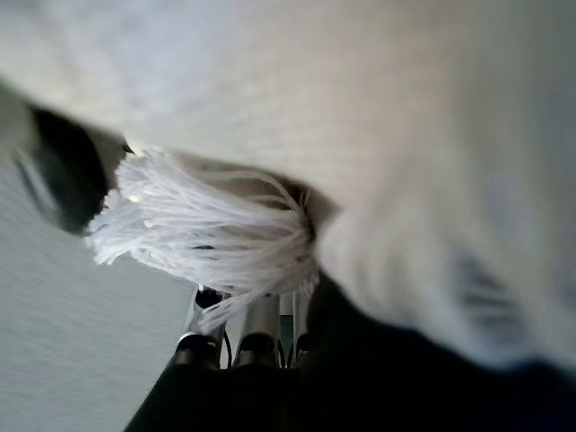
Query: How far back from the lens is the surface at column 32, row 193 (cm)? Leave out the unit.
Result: 26.7
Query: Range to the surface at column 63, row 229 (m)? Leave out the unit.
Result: 0.282
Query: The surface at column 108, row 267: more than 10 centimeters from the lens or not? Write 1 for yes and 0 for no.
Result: 1
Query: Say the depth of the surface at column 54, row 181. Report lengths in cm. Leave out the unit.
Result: 27.2
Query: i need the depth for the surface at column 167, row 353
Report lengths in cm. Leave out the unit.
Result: 33.7
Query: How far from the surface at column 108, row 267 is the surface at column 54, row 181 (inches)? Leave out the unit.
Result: 4.0
